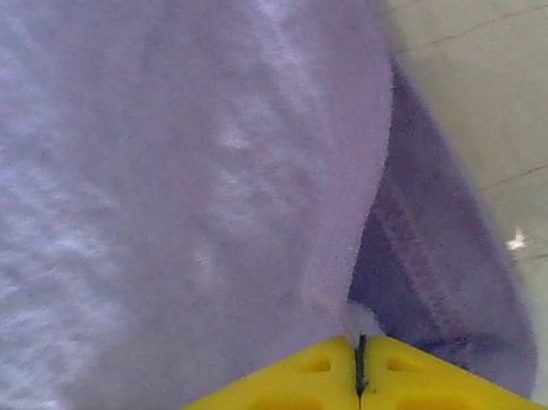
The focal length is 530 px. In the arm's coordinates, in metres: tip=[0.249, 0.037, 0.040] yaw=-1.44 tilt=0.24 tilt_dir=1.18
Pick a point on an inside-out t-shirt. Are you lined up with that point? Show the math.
Inside-out t-shirt: pixel (132, 115)
Going straight down, the gripper lands at: (384, 283)
Error right in the picture ≈ -0.059 m
Error up in the picture ≈ 0.037 m
Picture right, in the arm's axes = (cos(yaw), sin(yaw)) = (cos(-1.44), sin(-1.44)) = (0.130, -0.991)
Picture up, in the arm's axes = (-sin(yaw), cos(yaw)) = (0.991, 0.130)
Move = error right × picture right + error up × picture up = -0.059 × (0.130, -0.991) + 0.037 × (0.991, 0.130) = (0.029, 0.063) m
Target = tip + move = (0.249, 0.037) + (0.029, 0.063) = (0.278, 0.100) m
Length of the move = √(0.029² + 0.063²) = 0.069 m
Lined up (within 0.02 m)? 0.069 ≥ 0.02, so no
